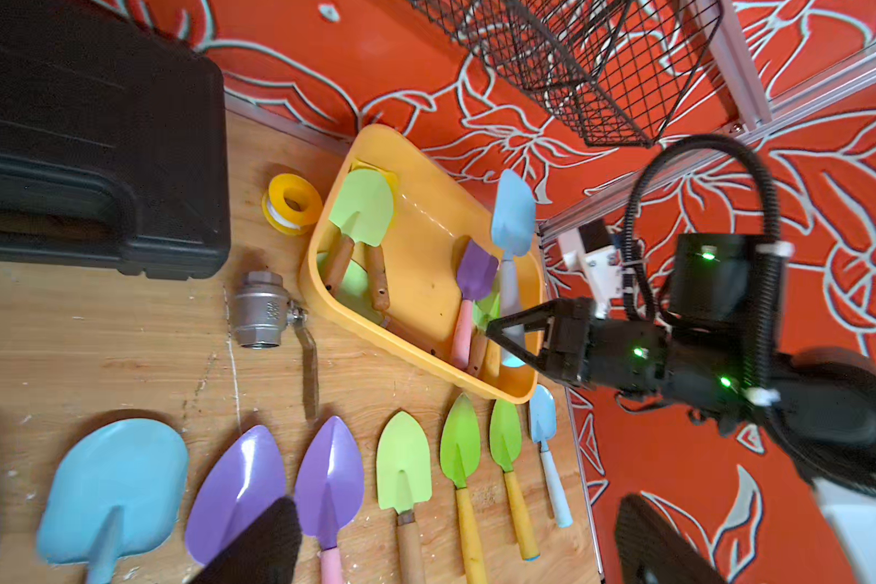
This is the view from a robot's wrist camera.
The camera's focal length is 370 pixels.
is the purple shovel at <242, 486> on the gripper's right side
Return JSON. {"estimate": false}
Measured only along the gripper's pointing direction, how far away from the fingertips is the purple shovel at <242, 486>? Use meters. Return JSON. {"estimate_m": 0.155}
